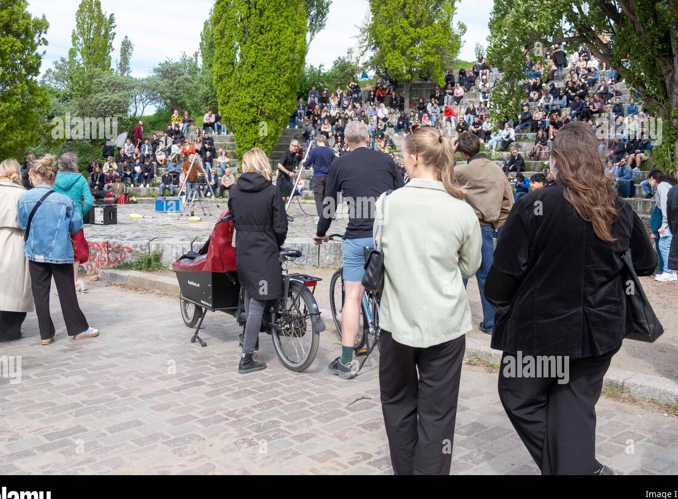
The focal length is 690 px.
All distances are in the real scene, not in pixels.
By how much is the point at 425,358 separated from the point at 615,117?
1969 centimetres

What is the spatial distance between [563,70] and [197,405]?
23.8 metres

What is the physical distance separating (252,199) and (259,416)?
1.86m

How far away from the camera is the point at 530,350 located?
3104mm

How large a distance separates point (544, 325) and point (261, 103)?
25268 millimetres

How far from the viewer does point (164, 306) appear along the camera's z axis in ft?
29.9

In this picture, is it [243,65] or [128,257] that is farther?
[243,65]

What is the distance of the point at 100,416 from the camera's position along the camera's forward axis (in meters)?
5.00

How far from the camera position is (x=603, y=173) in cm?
303

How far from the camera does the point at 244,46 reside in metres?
27.3

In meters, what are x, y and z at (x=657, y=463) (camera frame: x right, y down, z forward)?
(1.90, 1.28, 4.12)

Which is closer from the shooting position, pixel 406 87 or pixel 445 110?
pixel 445 110

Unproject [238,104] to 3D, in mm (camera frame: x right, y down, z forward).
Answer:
(-3981, -5737, 27414)

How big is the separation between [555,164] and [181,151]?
77.4ft

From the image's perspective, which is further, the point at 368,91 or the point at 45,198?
the point at 368,91

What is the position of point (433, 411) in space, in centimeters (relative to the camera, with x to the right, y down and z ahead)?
(45, 78, 333)

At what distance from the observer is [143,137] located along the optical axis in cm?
3159

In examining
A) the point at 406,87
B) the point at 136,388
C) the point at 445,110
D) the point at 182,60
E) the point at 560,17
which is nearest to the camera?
the point at 136,388

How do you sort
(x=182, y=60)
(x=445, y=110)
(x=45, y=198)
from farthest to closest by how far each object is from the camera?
(x=182, y=60)
(x=445, y=110)
(x=45, y=198)

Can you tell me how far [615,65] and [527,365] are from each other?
33.8 feet

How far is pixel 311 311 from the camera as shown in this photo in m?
5.97

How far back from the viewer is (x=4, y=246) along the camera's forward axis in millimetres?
7247

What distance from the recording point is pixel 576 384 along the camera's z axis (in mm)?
3144
